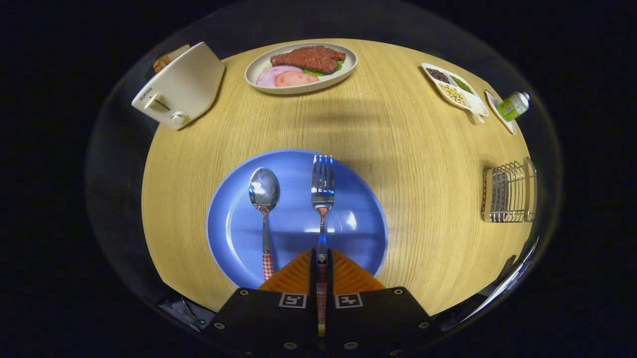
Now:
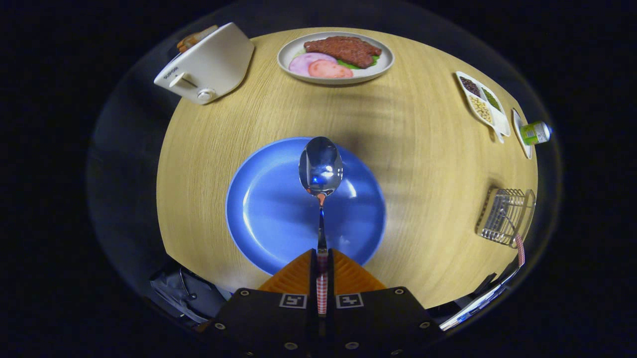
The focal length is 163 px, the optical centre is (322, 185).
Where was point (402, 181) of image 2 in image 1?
[390, 179]
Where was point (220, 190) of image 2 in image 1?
[200, 215]
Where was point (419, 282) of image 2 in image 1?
[435, 284]
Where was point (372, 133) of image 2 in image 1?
[347, 134]
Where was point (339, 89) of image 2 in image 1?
[307, 97]
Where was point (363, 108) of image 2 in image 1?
[334, 112]
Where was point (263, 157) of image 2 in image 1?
[235, 174]
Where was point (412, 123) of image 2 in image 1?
[387, 118]
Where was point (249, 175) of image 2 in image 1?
[223, 195]
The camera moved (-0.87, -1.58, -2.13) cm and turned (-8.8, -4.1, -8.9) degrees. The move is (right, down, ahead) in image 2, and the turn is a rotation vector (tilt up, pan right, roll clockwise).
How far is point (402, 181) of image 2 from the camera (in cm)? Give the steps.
In image 1: (390, 179)
Lens distortion: too large to triangulate
Depth ≈ 20.0 cm
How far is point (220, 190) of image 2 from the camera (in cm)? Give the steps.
In image 1: (200, 215)
Lens distortion: too large to triangulate
Depth ≈ 24.1 cm
